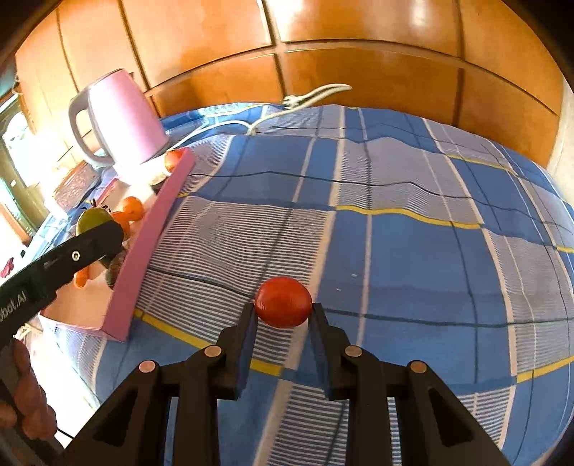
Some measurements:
How far does the camera sit from the spot at (x=278, y=296)? A rough figure will do. Tell me briefly. It's about 4 in away.
Determine whether the spot at (x=221, y=79) is positioned at a distance of less than 10 in from the camera. No
Report the depth value at the spot at (x=266, y=189). A rough figure will do. Tell me briefly. Depth: 10 in.
Checking: how far is the spot at (x=243, y=126) from my camera right now? A rough figure will do. Tell me briefly. Its depth is about 15 in.
What's the z-distance of the spot at (x=150, y=267) from the camera? A rough figure will do. Tell me briefly. 8 in or so.
How far into the scene is the spot at (x=279, y=217), counting from the camera? A rough figure will do. Tell me briefly. Around 8 in.
